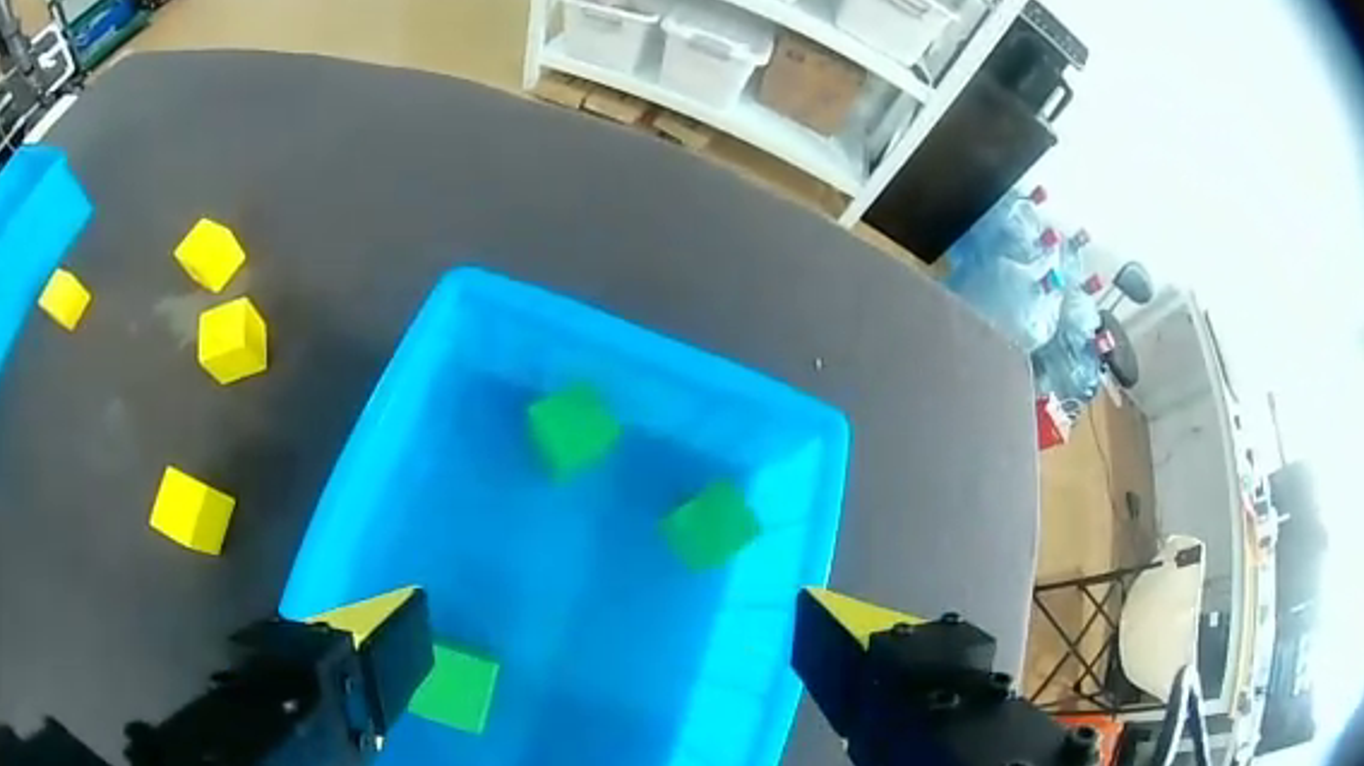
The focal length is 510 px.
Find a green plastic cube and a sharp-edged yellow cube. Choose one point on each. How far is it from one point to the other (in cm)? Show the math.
Green plastic cube: pixel (575, 428), depth ≈ 20.5 cm
Sharp-edged yellow cube: pixel (212, 255), depth ≈ 20.7 cm
Difference across the image ≈ 24.1 cm
Depth difference = 20.7 - 20.5 = 0.2 cm
Total distance = √(difference across the image² + depth difference²) = √(24.1² + 0.2²) = 24.1 cm
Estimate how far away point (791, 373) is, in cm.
28.0
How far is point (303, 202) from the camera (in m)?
0.26
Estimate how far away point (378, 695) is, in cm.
7.5
